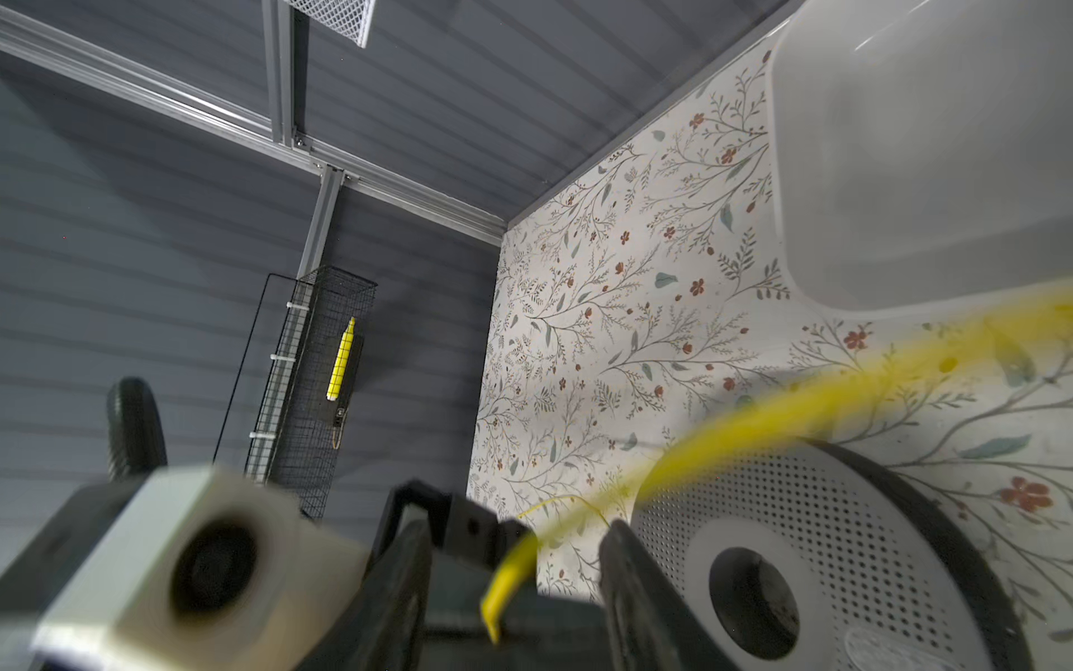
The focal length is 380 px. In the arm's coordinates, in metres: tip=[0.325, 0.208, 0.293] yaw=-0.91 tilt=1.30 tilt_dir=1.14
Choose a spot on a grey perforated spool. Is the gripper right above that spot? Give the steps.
Grey perforated spool: pixel (892, 609)
Where the gripper would land: (871, 555)
Error right in the picture ≈ -0.002 m
Error up in the picture ≈ -0.020 m
Picture right, in the arm's axes = (cos(yaw), sin(yaw)) = (cos(-0.91), sin(-0.91)) = (0.614, -0.790)
Picture up, in the arm's axes = (-sin(yaw), cos(yaw)) = (0.790, 0.614)
Move = error right * picture right + error up * picture up = -0.002 * (0.614, -0.790) + (-0.020) * (0.790, 0.614) = (-0.017, -0.011) m
New position = tip + move = (0.325, 0.208) + (-0.017, -0.011) = (0.308, 0.197) m
Length of the move = sqrt((-0.017)^2 + (-0.011)^2) = 0.02025 m
Lined up (within 0.02 m)? 0.02025 >= 0.02, so no
